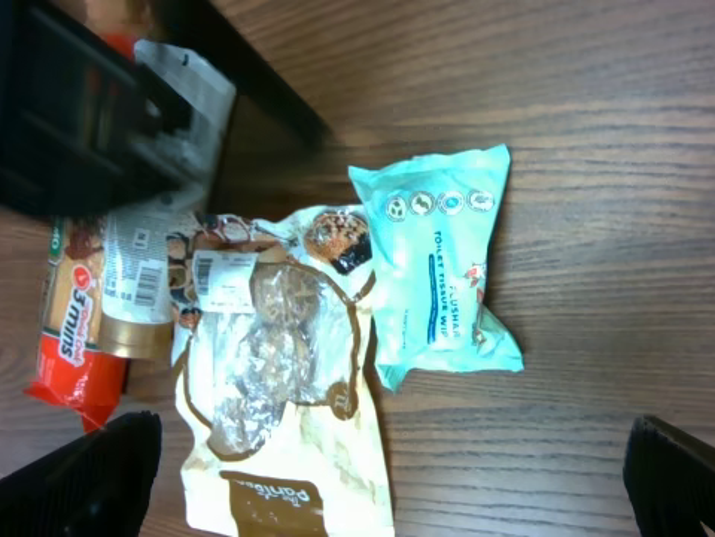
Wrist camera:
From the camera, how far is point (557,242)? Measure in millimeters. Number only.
253
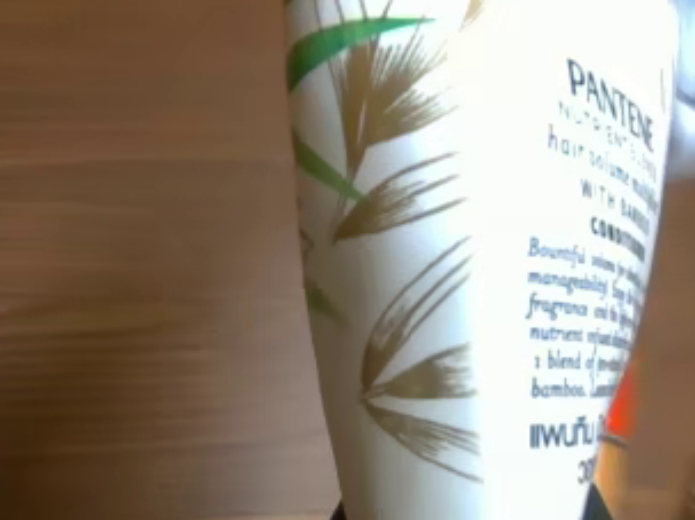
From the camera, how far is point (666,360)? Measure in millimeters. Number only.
490
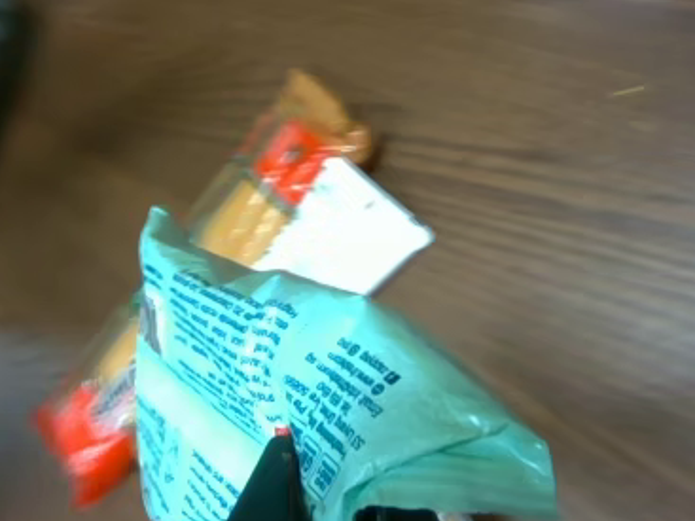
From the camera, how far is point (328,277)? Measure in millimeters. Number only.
361
